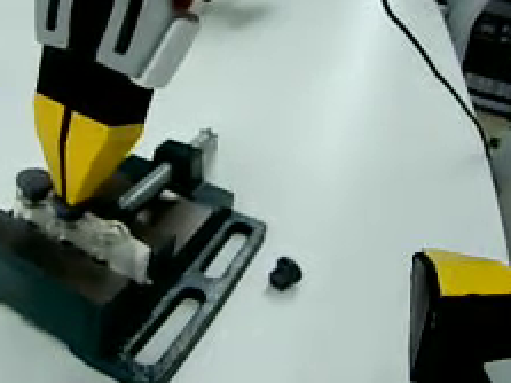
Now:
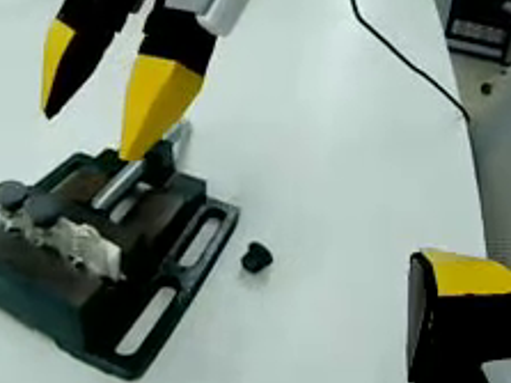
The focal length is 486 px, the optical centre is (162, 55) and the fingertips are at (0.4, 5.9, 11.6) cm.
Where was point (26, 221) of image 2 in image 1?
[48, 213]
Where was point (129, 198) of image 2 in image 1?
[153, 203]
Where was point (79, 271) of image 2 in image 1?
[101, 270]
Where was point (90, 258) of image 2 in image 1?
[114, 257]
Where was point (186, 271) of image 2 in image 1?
[212, 283]
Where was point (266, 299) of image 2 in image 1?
[293, 313]
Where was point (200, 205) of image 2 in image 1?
[226, 218]
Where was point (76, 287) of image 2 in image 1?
[98, 286]
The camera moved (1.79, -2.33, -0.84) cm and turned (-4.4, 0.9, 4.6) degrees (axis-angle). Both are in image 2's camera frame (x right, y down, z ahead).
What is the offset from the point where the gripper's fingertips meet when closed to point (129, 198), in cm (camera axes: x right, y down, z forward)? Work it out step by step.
Match in image 1: (153, 203)
Lens distortion: small
With the camera's turn undone = (153, 203) rotated by (4.4, -0.9, -4.6) degrees = (156, 164)
Parallax in y = 164 - 198 = -34 px
Pixels from centre = 164 - 55 = 109 px
Depth = (focal length * move down - pixels from centre * move ahead) / parallax = (486 * (-2.33) - 109 * (-0.84)) / (-34) = (-1132.38 - (-91.56)) / (-34) = -1040.82 / (-34) = 30.6 cm
Right of the camera ≈ -2.2 cm
Down from the camera ≈ 9.3 cm
Offset = (right, down, depth) - fingertips = (-2.2, 9.3, 30.6) - (0.4, 5.9, 11.6) = (-2.6, 3.4, 19.0) cm
Would closing now pinch that exact spot? no
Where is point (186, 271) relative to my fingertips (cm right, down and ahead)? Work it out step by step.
Match in image 1: (212, 283)
Lens distortion: large, but it mostly cancels out here
With the camera's turn undone = (212, 283) rotated by (4.4, -0.9, -4.6) degrees = (219, 234)
Parallax in y = 234 - 271 = -37 px
Pixels from centre = 234 - 55 = 179 px
Depth = (focal length * move down - pixels from centre * move ahead) / parallax = (486 * (-2.33) - 179 * (-0.84)) / (-37) = (-1132.38 - (-150.36)) / (-37) = -982.02 / (-37) = 26.5 cm
Right of the camera ≈ 1.4 cm
Down from the camera ≈ 12.7 cm
Offset = (right, down, depth) - fingertips = (1.4, 12.7, 26.5) - (0.4, 5.9, 11.6) = (1.0, 6.8, 14.9) cm
Would closing now pinch that exact spot? no
